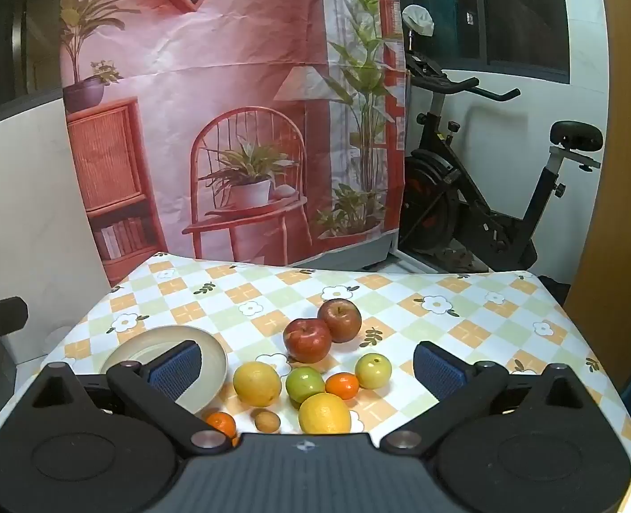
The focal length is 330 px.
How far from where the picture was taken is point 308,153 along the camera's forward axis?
3.688 feet

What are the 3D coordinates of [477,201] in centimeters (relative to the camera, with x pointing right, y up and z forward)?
(61.9, 21.3, 115.7)

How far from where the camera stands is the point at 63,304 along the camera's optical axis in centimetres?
105.5

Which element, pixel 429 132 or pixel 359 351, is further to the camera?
pixel 429 132

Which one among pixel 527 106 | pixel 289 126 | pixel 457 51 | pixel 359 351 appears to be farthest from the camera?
pixel 457 51

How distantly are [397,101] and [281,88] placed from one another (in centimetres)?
54.0

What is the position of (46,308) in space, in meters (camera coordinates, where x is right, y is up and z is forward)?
(-1.093, -0.208, 1.014)

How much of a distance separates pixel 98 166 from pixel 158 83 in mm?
284

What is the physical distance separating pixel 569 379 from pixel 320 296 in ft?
1.735

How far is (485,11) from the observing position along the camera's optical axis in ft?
3.825

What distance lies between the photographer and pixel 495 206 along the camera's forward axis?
1.423 metres

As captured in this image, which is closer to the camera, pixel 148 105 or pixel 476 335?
pixel 476 335

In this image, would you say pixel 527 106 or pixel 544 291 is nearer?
pixel 544 291

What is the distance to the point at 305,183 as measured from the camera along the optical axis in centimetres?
116.6

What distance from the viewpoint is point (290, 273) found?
664 millimetres

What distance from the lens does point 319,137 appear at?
3.690 ft

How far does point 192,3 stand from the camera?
0.700m

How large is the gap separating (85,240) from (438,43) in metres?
2.002

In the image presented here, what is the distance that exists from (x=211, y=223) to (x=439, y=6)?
1.750 metres

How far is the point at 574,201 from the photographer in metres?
1.084

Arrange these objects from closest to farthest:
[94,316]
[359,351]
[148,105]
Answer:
[359,351]
[94,316]
[148,105]

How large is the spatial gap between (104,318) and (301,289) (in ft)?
1.262

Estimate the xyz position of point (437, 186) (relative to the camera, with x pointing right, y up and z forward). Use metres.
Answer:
(0.532, 0.305, 1.361)
